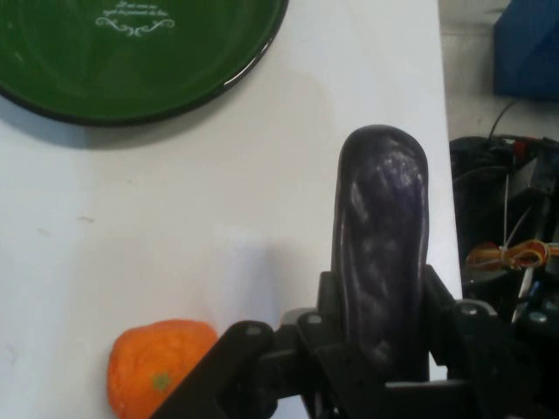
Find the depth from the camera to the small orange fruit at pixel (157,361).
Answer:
0.262 m
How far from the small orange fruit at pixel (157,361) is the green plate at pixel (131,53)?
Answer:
0.205 m
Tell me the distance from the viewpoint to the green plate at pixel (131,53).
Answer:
0.354 m
